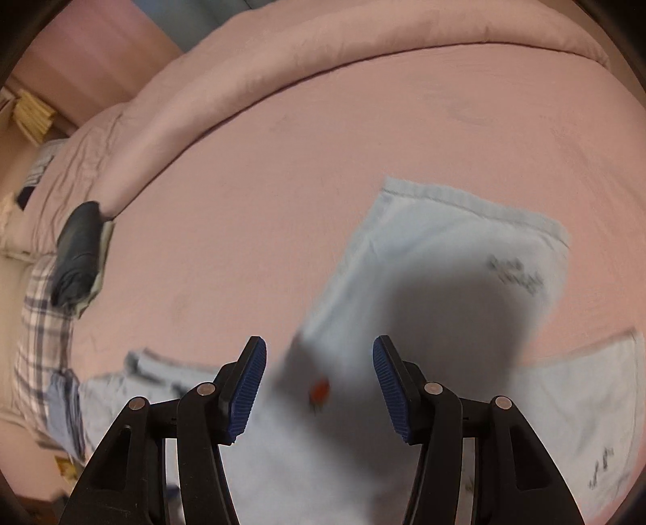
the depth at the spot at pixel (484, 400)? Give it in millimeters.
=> about 95 millimeters
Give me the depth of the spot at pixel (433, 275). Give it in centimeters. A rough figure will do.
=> about 13 centimeters
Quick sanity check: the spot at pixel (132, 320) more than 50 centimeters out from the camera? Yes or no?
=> no
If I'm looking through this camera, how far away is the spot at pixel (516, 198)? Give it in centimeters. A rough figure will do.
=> about 12 centimeters
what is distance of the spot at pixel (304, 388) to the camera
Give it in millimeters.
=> about 136 millimeters
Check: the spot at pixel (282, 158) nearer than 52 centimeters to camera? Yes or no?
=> yes
